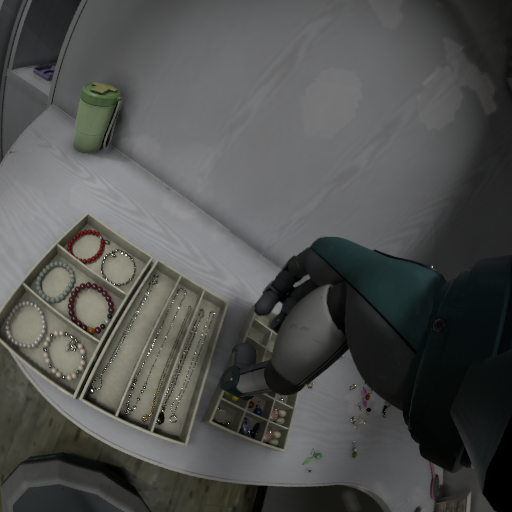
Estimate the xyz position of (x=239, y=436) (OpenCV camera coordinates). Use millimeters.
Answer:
(-20, 220, 217)

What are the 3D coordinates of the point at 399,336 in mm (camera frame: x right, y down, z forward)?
(38, 21, 49)

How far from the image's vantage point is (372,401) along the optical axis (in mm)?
427

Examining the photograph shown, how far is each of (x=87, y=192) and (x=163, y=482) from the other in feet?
3.457

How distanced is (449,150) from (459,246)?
0.727 feet

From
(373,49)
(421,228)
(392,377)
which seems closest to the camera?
(392,377)

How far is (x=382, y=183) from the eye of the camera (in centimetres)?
33.9

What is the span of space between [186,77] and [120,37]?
191mm

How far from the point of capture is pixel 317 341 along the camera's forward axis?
8.0cm

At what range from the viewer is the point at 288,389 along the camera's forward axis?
9.2cm

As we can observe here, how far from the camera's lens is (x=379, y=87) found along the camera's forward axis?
9.56 inches

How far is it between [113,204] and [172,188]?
0.138 metres

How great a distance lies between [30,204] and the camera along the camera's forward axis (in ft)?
0.707

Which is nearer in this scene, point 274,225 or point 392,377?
point 392,377

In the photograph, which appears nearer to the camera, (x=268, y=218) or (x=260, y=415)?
(x=260, y=415)

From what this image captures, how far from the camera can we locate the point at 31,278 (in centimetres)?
17.2

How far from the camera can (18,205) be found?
199 mm

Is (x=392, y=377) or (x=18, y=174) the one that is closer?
(x=392, y=377)

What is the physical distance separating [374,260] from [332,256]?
0.026 m

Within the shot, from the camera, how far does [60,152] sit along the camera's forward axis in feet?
0.954

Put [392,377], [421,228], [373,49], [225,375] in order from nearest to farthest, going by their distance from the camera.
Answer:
[392,377]
[225,375]
[373,49]
[421,228]

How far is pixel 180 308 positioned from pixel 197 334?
1.69 inches

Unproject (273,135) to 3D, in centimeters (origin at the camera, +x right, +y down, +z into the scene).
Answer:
(2.8, -19.5, 33.3)
